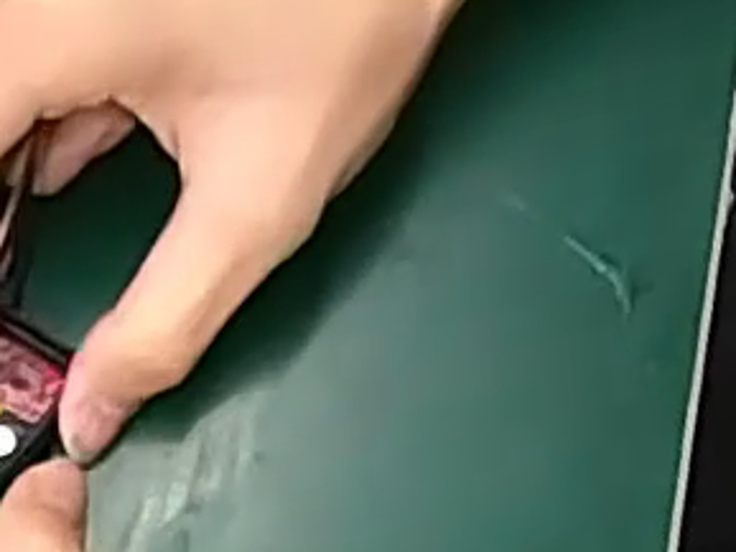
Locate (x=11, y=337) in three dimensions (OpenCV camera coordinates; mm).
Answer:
(-80, 14, 335)

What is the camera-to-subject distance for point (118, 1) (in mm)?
297

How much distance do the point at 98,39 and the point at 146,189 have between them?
76 millimetres

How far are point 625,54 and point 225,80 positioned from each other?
12.3cm

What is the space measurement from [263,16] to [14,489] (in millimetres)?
110

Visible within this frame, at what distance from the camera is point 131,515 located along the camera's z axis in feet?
1.075

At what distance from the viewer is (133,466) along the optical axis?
13.10 inches

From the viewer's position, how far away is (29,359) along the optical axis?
33.0 centimetres

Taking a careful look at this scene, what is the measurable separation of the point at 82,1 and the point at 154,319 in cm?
6.6

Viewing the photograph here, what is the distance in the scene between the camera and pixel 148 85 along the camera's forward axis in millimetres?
301

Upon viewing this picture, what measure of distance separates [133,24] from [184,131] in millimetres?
26

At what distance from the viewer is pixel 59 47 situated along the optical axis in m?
0.292

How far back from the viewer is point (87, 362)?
1.035 ft

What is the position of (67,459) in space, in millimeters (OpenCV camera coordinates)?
(-65, 39, 320)

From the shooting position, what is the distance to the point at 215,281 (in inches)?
12.33

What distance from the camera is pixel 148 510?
1.083ft

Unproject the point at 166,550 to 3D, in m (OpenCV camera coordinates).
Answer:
(-0.044, 0.060, 0.327)

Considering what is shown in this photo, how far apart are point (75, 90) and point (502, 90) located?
0.123 metres
